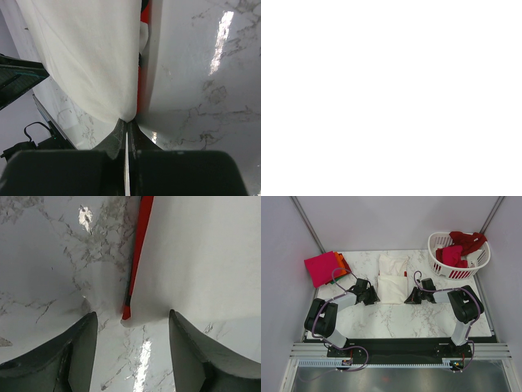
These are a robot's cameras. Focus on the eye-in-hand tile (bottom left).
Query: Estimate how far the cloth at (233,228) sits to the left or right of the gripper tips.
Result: 6.3 centimetres right.
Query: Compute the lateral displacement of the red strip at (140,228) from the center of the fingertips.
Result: 0.5 centimetres right.
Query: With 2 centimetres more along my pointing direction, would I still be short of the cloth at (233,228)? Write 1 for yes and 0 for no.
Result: 1
